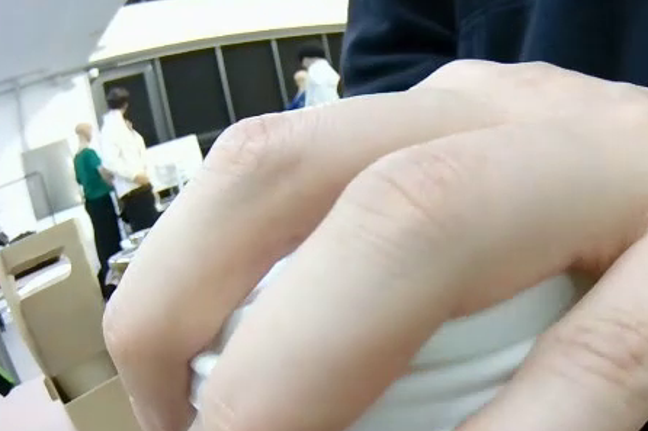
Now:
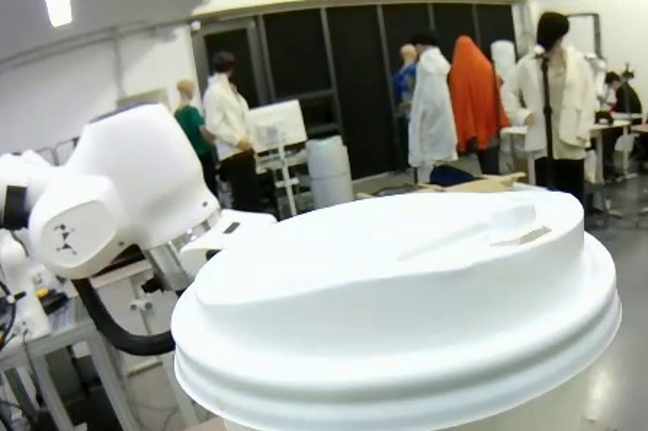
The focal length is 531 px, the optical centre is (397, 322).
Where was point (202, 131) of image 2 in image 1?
[101, 171]
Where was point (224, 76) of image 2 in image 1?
[119, 112]
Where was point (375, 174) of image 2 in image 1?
hidden
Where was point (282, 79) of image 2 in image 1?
[181, 119]
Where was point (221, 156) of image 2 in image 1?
[120, 193]
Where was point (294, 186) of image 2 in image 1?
hidden
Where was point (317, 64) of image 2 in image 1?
[215, 103]
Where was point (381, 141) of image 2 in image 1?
hidden
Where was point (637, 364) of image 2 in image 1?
hidden
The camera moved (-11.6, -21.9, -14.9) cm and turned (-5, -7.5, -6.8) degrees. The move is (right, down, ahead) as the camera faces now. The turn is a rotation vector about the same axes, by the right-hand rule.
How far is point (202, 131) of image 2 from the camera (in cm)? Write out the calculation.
Match in image 1: (101, 171)
Lens distortion: too large to triangulate
Estimated depth ≈ 402.7 cm
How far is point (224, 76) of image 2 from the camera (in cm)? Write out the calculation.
Match in image 1: (119, 112)
Lens distortion: too large to triangulate
Estimated depth ≈ 379.4 cm
